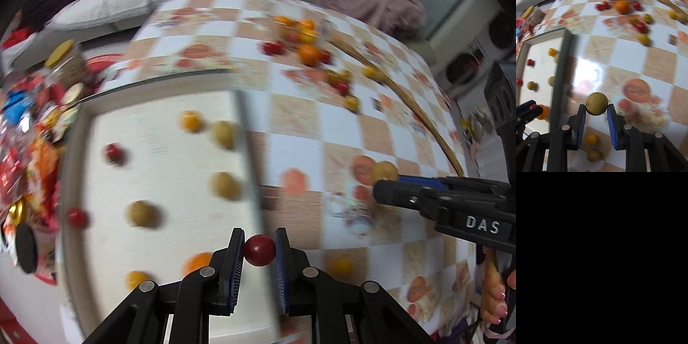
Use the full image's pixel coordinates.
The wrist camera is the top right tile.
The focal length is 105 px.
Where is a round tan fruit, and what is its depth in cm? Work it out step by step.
Location: (596, 104)
Opposite edges: (585, 103), (608, 103)
Size in the image = 608 - 585 = 23 px
Actual size: about 2.6 cm
Distance = focal length * actual size / size in the image = 105 * 2.6 / 23 = 11.9 cm
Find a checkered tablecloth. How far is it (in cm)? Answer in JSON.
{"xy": [629, 60], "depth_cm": 19.1}
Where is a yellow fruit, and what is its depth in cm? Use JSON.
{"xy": [591, 139], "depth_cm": 17.5}
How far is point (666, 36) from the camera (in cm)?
16.9
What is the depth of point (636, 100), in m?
0.174
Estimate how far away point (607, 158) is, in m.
0.171
